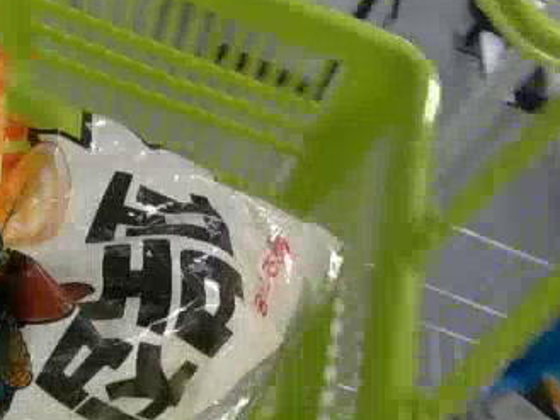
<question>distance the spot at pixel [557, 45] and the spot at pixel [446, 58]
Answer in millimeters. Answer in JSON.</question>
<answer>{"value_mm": 2309}</answer>
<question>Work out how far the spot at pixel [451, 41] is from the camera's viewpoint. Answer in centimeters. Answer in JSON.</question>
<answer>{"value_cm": 244.9}</answer>
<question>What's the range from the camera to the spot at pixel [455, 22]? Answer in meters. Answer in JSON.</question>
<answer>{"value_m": 2.532}</answer>
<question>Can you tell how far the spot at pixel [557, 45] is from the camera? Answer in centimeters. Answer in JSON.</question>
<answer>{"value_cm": 16.8}</answer>
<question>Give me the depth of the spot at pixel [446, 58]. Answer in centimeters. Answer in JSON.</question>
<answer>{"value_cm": 237.5}</answer>
